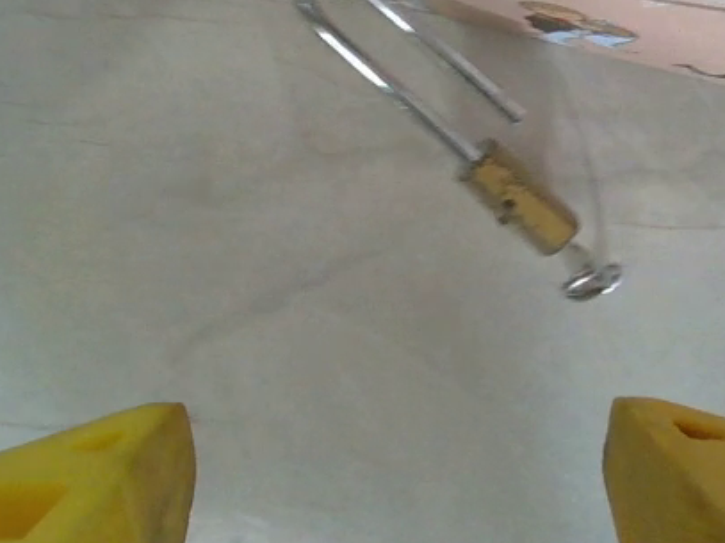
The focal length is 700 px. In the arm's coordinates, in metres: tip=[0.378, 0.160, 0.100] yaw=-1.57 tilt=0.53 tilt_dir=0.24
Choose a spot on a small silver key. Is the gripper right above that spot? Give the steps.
Small silver key: pixel (594, 278)
Spot straight below the gripper: (441, 331)
Offset right in the image ≈ 0.038 m
Offset up in the image ≈ 0.014 m
Image right, in the arm's axes = (cos(yaw), sin(yaw)) = (cos(-1.57), sin(-1.57)) = (0.001, -1.000)
Image up, in the arm's axes = (-sin(yaw), cos(yaw)) = (1.000, 0.001)
Move = offset right * image right + offset up * image up = 0.038 * (0.001, -1.000) + 0.014 * (1.000, 0.001) = (0.014, -0.038) m
Goal = tip + move = (0.378, 0.160) + (0.014, -0.038) = (0.392, 0.122) m
Length of the move = sqrt(0.014^2 + (-0.038)^2) = 0.040 m
Lined up (within 0.02 m)? 0.040 >= 0.02, so no
